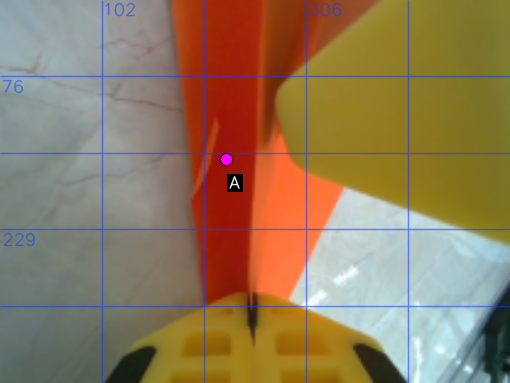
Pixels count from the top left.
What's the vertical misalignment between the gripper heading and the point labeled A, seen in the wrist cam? Around 0.045 m up, I think.
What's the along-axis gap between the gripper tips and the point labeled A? Roughly 0.008 m ahead of the tips.
